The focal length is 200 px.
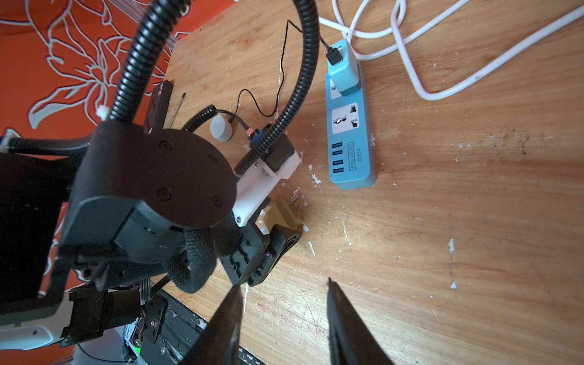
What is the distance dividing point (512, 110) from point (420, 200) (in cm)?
11.3

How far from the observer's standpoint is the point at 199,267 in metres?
0.108

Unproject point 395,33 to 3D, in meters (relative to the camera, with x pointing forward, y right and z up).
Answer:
(0.261, 0.141, 0.173)

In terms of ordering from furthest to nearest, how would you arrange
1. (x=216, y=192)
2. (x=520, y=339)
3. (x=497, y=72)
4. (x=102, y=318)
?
(x=102, y=318) > (x=497, y=72) > (x=520, y=339) > (x=216, y=192)

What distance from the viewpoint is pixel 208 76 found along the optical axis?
54.0 centimetres

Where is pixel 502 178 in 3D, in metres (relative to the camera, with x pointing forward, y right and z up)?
(0.188, 0.200, -0.001)

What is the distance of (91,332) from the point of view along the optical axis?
14.28 inches

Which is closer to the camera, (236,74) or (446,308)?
(446,308)

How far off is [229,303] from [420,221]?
211mm

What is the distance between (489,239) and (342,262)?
138 millimetres

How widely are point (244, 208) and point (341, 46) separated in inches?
7.89

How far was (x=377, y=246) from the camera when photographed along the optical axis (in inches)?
9.08

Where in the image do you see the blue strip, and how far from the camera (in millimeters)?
[350,151], 244 millimeters

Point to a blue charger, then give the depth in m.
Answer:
[343,69], 0.227 m

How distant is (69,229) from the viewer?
9.1 cm

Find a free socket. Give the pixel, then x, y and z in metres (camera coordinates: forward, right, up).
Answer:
(346, 116), at (0.257, 0.076, 0.072)

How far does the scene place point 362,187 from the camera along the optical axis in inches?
10.06

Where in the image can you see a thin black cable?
(283,66)

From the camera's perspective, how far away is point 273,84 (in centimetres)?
39.2

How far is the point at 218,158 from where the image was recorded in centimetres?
13.2

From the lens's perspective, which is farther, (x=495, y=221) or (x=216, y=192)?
(x=495, y=221)
